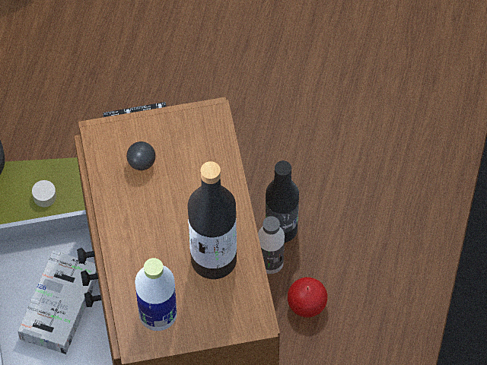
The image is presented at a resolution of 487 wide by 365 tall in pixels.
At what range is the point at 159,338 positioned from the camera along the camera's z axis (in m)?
3.331

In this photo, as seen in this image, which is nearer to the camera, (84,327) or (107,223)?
(107,223)

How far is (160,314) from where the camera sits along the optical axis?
3285mm

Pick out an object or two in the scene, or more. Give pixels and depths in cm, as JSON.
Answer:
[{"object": "bottle", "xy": [283, 200], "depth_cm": 367.7}]

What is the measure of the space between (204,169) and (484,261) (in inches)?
61.23

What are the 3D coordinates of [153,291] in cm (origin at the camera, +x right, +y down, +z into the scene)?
(-14.1, 17.1, 322.5)

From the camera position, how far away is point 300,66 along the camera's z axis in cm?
399.3

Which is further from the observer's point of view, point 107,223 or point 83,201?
point 83,201

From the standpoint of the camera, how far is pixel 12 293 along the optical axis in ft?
12.290

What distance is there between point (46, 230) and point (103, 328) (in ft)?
0.718

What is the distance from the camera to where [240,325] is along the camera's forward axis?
10.965ft

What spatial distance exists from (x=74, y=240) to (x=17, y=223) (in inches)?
4.52

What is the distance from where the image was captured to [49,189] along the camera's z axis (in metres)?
3.837

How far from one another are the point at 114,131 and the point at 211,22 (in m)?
0.594

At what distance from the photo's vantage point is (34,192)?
3834 millimetres

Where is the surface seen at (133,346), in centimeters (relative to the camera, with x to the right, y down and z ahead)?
(-17.7, 26.4, 332.5)

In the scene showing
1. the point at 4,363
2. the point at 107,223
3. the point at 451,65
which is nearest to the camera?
the point at 107,223

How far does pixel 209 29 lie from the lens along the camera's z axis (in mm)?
4035
